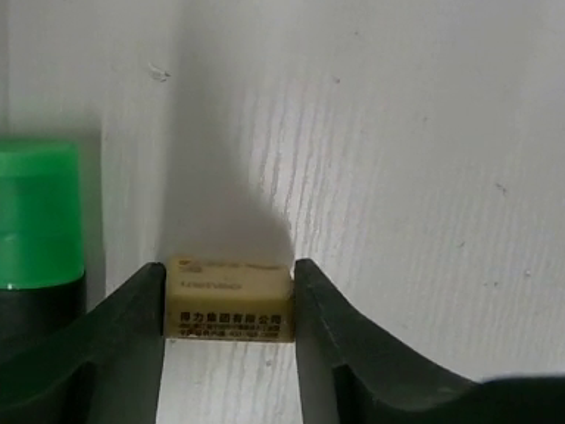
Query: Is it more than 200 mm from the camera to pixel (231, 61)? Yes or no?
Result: no
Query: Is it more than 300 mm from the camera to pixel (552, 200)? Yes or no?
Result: no
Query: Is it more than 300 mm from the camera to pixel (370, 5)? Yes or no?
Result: no
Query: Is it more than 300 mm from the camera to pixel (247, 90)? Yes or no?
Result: no
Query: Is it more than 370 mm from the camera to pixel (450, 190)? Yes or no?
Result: no
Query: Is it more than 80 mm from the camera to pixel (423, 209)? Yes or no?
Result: yes
